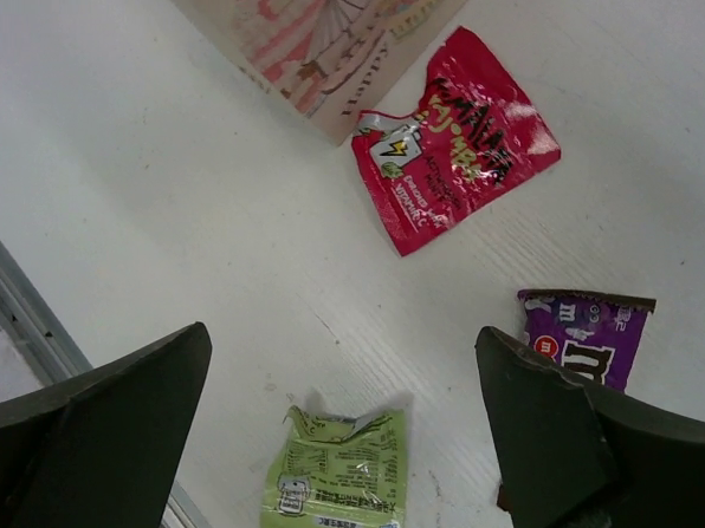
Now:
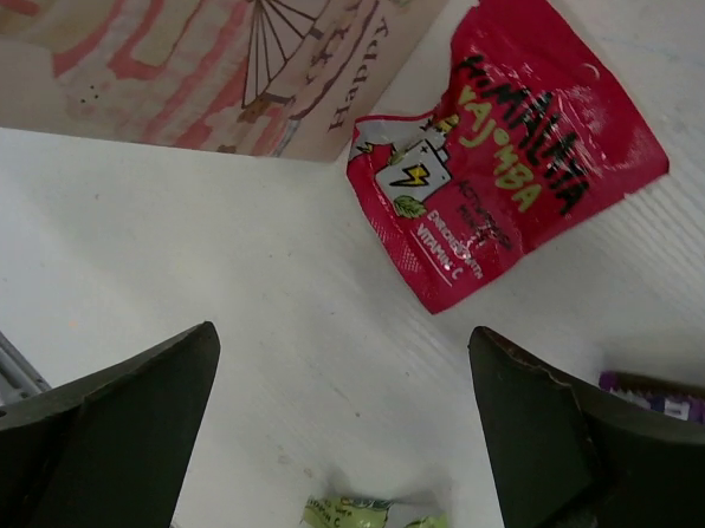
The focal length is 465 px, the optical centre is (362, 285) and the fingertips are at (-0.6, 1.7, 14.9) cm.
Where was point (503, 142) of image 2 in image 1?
[457, 133]
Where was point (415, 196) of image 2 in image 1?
[397, 162]
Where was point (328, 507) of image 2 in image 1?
[306, 417]
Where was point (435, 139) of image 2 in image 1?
[413, 125]
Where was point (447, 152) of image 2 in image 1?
[420, 134]
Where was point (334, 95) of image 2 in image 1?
[349, 86]
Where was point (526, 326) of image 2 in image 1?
[470, 265]
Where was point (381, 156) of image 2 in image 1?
[375, 137]
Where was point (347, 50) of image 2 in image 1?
[362, 56]
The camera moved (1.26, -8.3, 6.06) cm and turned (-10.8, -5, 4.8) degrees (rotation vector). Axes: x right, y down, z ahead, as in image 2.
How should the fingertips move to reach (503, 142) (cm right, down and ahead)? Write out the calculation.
Match in image 1: (457, 133)
Lens distortion: small
Corrected for the turn = (457, 133) rotated by (10.8, 5, -4.8) degrees = (492, 13)
Disparity in y = 13 - 142 = -129 px
Pixels from centre = 13 - 285 = -272 px
Depth = (focal length * move down - pixels from centre * move ahead) / disparity = (465 * (-8.3) - (-272) * 6.06) / (-129) = (-3859.5 - (-1648.32)) / (-129) = -2211.18 / (-129) = 17.1 cm
Right of the camera = (x - centre x) * depth / focal length = (503 - 362) * 17.1 / 465 = 5.2 cm
Down from the camera = (y - centre y) * depth / focal length = (142 - 285) * 17.1 / 465 = -5.3 cm
Offset = (right, down, depth) - fingertips = (5.2, -5.3, 17.1) - (-0.6, 1.7, 14.9) = (5.8, -7.0, 2.2) cm
Would the fingertips close on that exact spot? no
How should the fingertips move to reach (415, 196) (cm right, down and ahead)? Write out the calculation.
Match in image 1: (397, 162)
Lens distortion: small
Corrected for the turn = (397, 162) rotated by (10.8, 5, -4.8) degrees = (427, 56)
Disparity in y = 56 - 196 = -140 px
Pixels from centre = 56 - 285 = -229 px
Depth = (focal length * move down - pixels from centre * move ahead) / disparity = (465 * (-8.3) - (-229) * 6.06) / (-140) = (-3859.5 - (-1387.74)) / (-140) = -2471.76 / (-140) = 17.7 cm
Right of the camera = (x - centre x) * depth / focal length = (415 - 362) * 17.7 / 465 = 2.0 cm
Down from the camera = (y - centre y) * depth / focal length = (196 - 285) * 17.7 / 465 = -3.4 cm
Offset = (right, down, depth) - fingertips = (2.0, -3.4, 17.7) - (-0.6, 1.7, 14.9) = (2.6, -5.1, 2.8) cm
Would the fingertips close on that exact spot? no
